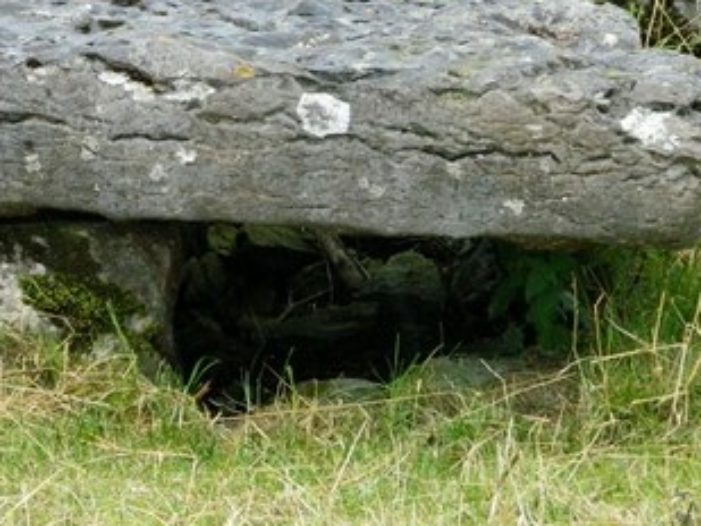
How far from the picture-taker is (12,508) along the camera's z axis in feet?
14.8

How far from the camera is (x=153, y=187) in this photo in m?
5.24

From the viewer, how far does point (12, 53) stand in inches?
210

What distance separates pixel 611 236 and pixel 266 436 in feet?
3.46

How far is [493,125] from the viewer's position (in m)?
5.13

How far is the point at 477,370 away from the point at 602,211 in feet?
2.40

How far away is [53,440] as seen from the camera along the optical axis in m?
5.06

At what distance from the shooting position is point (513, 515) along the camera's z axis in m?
4.73

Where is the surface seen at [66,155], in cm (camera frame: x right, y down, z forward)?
(-77, -29, 526)

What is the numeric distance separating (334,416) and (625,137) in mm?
1084

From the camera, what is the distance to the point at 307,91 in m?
5.20

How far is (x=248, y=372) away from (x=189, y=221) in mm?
696

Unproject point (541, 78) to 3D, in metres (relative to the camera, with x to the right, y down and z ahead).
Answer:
(0.50, -0.49, 5.19)

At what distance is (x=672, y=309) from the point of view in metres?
5.77

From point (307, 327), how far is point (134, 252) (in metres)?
0.93

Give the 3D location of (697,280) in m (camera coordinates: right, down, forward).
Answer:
(1.03, 0.05, 5.86)

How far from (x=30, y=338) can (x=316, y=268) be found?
1384 millimetres

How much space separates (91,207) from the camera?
5316 mm
